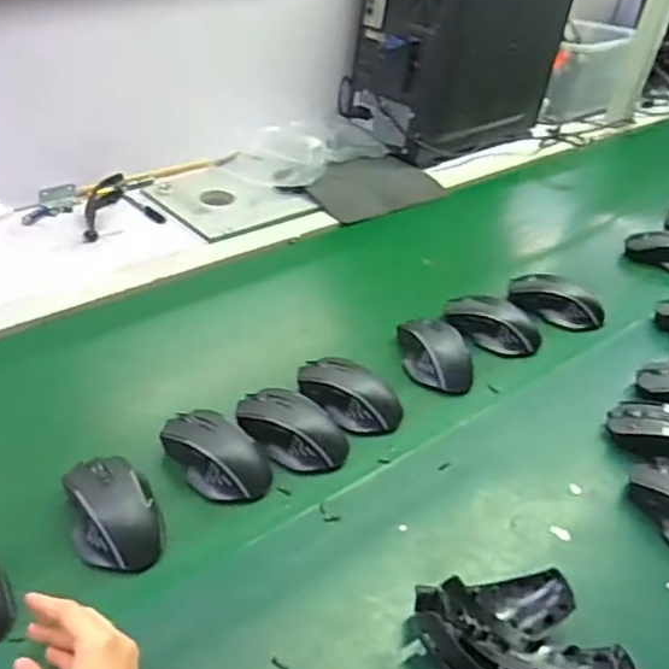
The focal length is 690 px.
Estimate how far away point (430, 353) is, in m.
0.77
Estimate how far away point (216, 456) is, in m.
0.64
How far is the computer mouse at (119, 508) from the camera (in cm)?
59.9
